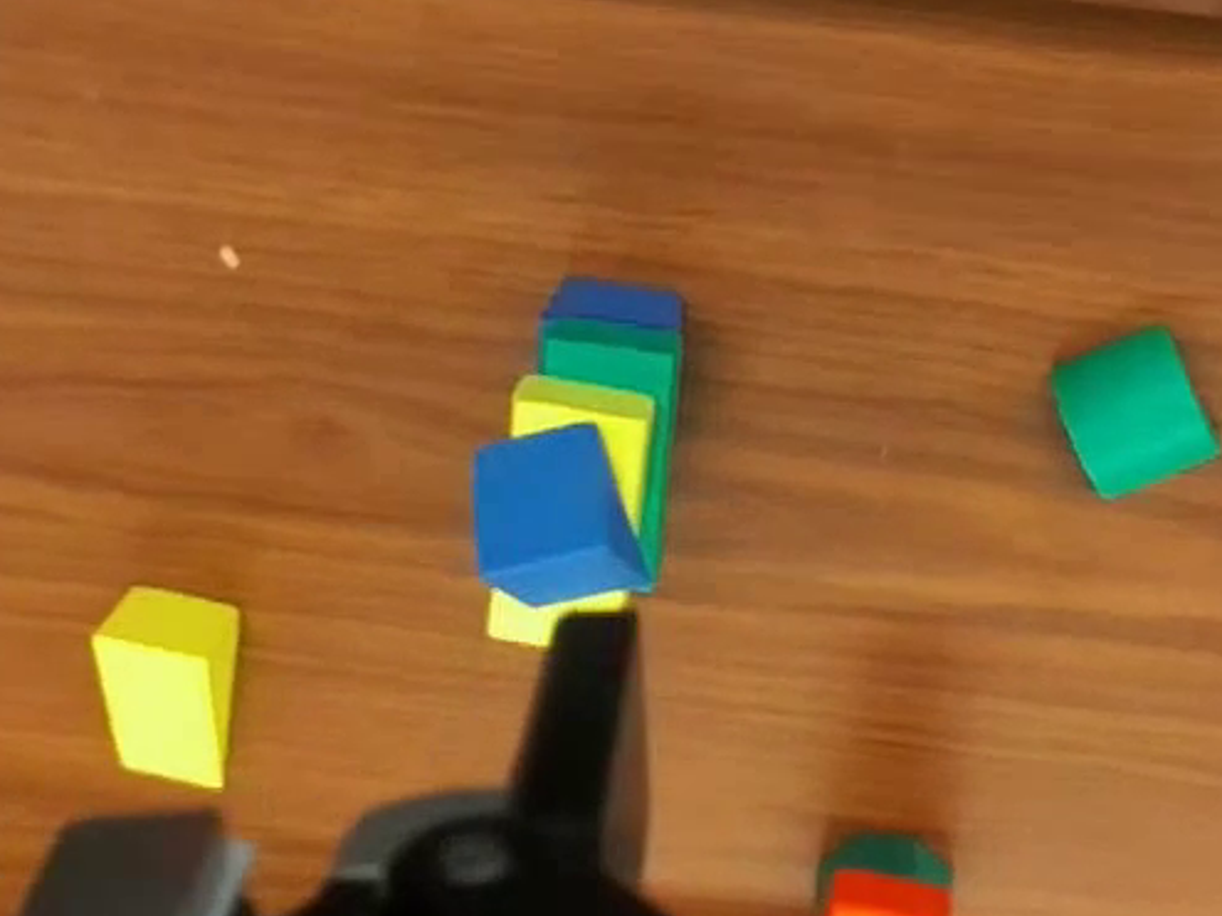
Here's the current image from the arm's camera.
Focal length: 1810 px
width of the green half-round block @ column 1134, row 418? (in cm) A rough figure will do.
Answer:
3 centimeters
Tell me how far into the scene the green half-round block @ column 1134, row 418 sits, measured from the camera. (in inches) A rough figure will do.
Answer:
16 inches
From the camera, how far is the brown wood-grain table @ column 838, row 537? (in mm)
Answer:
462 millimeters
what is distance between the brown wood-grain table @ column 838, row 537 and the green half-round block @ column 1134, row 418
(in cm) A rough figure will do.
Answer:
9 centimeters
